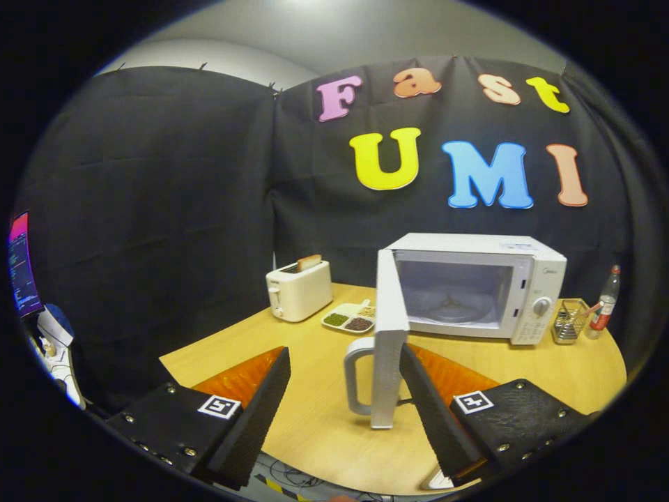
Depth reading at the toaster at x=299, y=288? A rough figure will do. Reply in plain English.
That's 63 cm.
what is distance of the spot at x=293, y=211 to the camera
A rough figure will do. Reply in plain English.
I'd say 110 cm.
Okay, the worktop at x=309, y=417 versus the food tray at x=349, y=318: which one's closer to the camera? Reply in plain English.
The nearer one is the worktop.
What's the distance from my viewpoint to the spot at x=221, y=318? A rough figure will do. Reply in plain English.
It's about 91 cm away.
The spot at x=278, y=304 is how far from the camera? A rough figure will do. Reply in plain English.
I'd say 63 cm.
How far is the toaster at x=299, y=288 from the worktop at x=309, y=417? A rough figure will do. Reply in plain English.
About 40 cm, straight-line.
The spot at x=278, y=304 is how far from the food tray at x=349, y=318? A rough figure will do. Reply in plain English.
Just about 21 cm.
